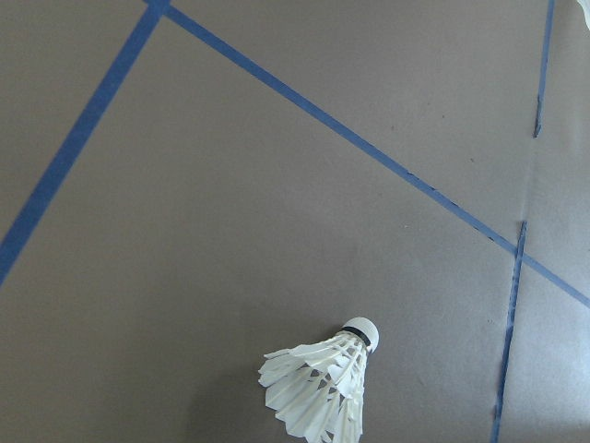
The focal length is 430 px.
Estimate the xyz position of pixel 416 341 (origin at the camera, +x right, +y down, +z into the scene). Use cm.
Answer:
(9.5, 8.7, 33.9)

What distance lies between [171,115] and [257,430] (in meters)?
0.20

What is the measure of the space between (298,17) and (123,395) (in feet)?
0.92

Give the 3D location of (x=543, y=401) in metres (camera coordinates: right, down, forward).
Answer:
(0.239, 0.165, 0.416)

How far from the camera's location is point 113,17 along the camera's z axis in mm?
252

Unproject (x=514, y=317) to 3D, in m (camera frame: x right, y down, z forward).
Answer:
(0.209, 0.084, 0.411)

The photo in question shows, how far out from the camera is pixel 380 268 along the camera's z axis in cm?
33.1

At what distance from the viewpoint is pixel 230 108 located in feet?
0.93

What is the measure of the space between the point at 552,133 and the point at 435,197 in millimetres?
230

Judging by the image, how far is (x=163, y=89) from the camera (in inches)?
10.32

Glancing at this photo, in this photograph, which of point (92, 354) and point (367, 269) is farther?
point (367, 269)

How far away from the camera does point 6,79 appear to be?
0.22 m

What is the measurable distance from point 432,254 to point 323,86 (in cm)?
16.4

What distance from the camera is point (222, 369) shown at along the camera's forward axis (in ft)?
0.83

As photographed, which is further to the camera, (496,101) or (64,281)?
(496,101)

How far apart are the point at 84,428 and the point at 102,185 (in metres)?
0.12

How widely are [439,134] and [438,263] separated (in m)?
0.12

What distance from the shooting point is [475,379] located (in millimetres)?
368

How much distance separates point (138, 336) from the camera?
233 mm

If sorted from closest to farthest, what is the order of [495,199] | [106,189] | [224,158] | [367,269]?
[106,189]
[224,158]
[367,269]
[495,199]

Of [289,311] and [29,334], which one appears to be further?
[289,311]

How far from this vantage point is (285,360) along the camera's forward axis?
26.2cm

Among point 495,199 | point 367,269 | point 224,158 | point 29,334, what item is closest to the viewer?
point 29,334
